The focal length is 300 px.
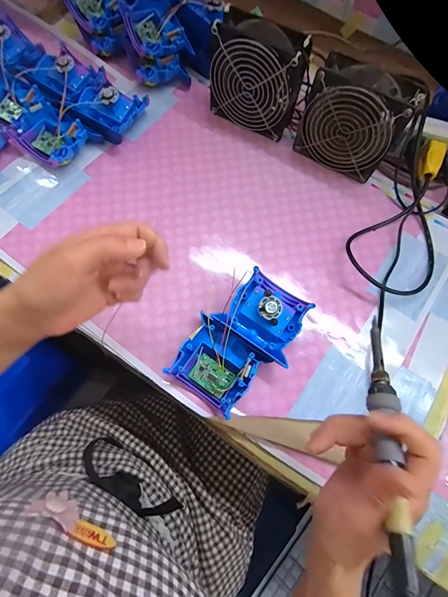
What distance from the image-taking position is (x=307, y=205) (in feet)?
1.361

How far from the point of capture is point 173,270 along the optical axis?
0.373m

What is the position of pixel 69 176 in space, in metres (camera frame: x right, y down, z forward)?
(-0.216, -0.171, 0.414)

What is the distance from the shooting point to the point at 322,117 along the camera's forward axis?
37.8 centimetres

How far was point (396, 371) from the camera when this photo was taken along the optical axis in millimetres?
347

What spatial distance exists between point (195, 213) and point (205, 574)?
486 mm

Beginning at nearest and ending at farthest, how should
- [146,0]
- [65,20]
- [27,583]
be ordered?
[27,583]
[146,0]
[65,20]

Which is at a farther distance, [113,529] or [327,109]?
[327,109]

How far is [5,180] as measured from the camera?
1.316 feet

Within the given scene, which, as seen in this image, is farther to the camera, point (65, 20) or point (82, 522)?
point (65, 20)

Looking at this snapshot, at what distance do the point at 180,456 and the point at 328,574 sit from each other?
284mm

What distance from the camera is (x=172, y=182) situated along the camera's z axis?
0.417 m

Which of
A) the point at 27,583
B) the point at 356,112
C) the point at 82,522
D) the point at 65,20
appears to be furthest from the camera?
the point at 65,20

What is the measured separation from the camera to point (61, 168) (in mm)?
411

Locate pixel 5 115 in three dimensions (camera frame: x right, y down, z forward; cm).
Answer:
(-30.9, -25.9, 41.8)

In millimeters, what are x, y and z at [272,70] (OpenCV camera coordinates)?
(60, -282, 366)

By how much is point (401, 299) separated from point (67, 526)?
40.6 centimetres

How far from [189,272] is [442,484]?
1.192 ft

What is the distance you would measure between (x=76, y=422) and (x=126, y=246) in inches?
14.82

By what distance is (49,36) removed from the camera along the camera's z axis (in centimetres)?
47.8

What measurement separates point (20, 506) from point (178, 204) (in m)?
0.351

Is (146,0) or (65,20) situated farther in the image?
(65,20)

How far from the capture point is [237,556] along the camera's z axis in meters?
0.416
